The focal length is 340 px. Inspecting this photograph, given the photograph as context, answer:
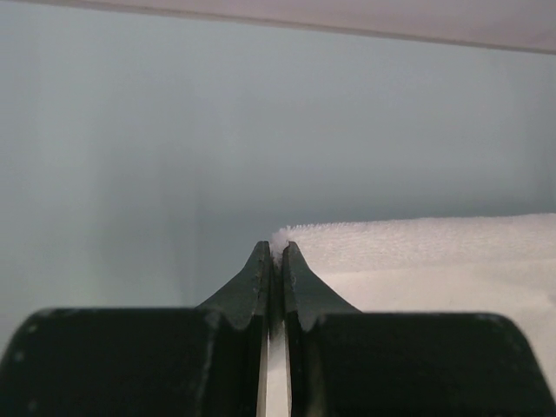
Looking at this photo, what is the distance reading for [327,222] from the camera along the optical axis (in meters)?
0.263

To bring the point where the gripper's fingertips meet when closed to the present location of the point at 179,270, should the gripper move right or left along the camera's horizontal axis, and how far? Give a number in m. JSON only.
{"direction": "left", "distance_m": 0.066}

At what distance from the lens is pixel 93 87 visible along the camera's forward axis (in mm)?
239

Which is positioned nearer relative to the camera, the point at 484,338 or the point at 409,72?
the point at 484,338

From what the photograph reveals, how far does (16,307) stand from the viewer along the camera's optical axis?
0.197 meters

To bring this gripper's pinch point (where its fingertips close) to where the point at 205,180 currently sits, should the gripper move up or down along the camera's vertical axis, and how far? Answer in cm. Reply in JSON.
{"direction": "up", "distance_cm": 4.0}

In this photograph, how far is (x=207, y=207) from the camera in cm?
24.0

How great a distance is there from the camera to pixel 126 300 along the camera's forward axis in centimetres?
21.4

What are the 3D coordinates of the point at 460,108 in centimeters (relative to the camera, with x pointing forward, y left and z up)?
(33.4, -17.9, 10.2)

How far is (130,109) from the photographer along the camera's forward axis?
24.2 cm

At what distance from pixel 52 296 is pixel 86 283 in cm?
1.9

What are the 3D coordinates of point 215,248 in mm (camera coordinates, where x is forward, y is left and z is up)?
(235, 45, -25)

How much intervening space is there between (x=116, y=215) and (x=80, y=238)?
2.6 cm

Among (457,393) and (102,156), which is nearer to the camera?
(457,393)

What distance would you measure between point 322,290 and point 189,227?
0.526 ft

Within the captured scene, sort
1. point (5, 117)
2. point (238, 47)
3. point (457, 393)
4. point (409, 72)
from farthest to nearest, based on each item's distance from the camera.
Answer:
point (409, 72) → point (238, 47) → point (5, 117) → point (457, 393)

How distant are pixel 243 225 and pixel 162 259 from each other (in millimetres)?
60

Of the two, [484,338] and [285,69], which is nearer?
[484,338]

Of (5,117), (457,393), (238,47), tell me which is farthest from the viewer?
(238,47)

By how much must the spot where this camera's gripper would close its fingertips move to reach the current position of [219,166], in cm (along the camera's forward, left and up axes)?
(10.1, 4.4, 5.1)

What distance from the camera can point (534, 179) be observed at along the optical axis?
342 mm

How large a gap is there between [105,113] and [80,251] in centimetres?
9.8

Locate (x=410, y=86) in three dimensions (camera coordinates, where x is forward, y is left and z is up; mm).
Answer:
(322, -124, 119)

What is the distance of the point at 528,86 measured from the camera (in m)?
0.370

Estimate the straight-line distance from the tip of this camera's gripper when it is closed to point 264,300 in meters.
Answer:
0.062

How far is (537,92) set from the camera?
372mm
